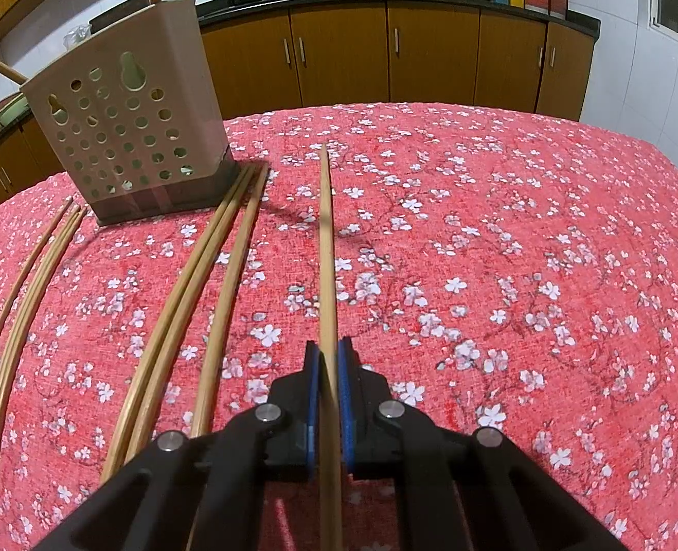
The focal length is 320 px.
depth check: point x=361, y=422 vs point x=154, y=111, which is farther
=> Point x=154, y=111 is further away.
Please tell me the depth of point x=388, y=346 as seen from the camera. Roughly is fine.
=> It's roughly 0.13 metres from the lens.
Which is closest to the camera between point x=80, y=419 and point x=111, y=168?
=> It's point x=80, y=419.
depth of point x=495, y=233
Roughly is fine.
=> 0.17 metres.
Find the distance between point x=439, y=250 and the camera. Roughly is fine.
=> Around 0.16 metres.
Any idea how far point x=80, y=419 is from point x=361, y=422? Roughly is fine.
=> Around 0.15 metres.
